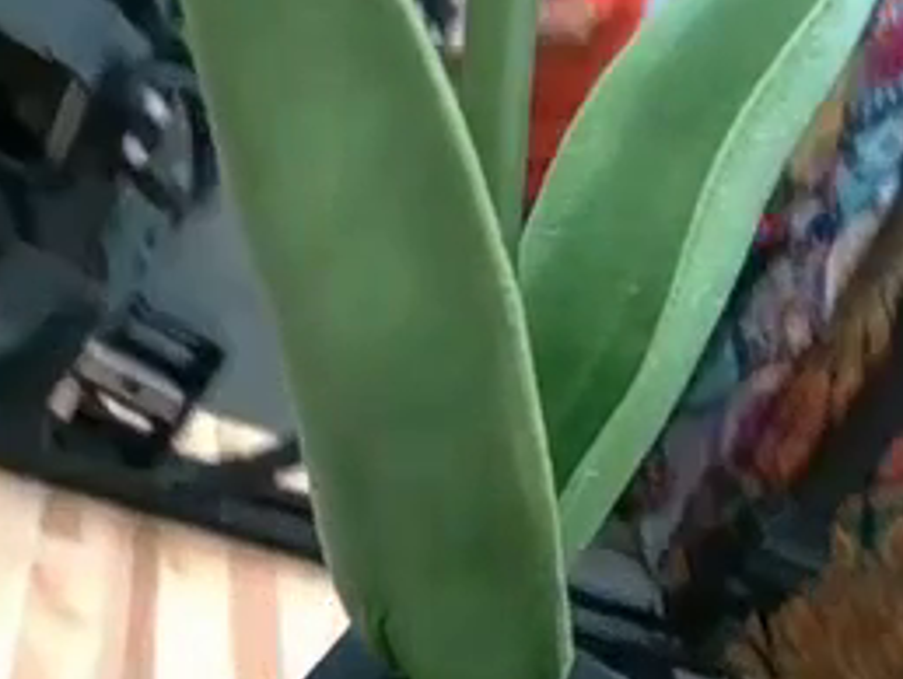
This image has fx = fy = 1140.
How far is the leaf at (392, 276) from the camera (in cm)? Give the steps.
True size ≈ 1.7 cm
Endpoints: (273, 311), (498, 246)
Size in pixels = √((498 - 273)² + (311 - 246)²) = 234 px
Distance = focal length × true size / size in pixels = 1140 × 1.7 / 234 = 8.3 cm
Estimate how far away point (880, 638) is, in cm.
252.3
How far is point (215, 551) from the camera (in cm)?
84.1
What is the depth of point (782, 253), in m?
3.083
